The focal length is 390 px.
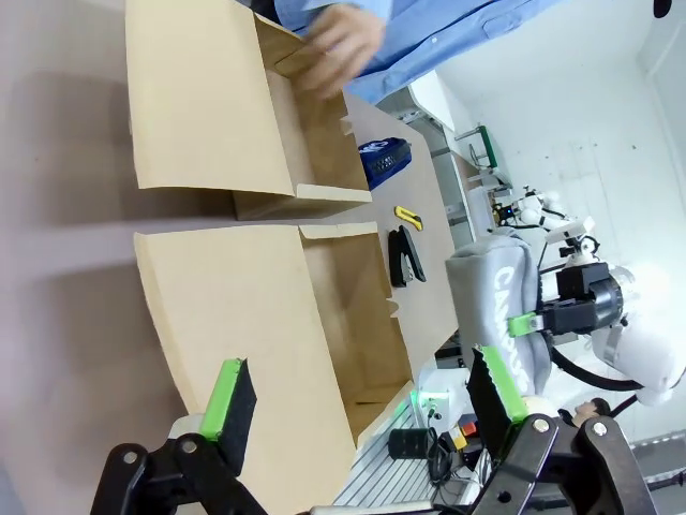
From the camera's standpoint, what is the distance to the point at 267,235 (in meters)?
0.323

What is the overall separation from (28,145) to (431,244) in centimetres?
90.1

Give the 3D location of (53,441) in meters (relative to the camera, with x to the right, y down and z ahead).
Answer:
(-0.217, 0.133, 0.211)

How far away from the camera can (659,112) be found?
224.0 cm

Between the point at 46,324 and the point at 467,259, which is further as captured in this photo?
the point at 467,259

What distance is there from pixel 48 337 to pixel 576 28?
10.301ft

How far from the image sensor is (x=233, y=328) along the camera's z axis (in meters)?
0.257

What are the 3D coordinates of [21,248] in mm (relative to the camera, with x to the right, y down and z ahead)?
(-243, -11, 223)

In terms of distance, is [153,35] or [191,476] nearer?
[191,476]

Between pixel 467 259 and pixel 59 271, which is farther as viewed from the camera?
pixel 467 259

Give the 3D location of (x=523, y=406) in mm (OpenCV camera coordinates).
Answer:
(52, 41, 99)

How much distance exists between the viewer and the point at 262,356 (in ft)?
0.913

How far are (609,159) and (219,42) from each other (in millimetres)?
3211

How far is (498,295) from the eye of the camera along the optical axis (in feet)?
1.271

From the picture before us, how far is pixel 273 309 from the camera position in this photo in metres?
0.305

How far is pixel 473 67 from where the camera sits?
102.56 inches

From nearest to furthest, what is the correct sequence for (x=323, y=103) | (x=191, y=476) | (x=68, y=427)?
(x=191, y=476)
(x=68, y=427)
(x=323, y=103)

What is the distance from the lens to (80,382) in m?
0.246

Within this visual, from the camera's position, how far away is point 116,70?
314 mm

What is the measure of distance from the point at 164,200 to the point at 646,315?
0.628 m

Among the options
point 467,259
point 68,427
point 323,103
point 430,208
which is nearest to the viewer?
point 68,427

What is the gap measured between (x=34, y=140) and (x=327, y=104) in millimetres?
419

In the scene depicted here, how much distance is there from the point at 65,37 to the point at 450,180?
7.445ft
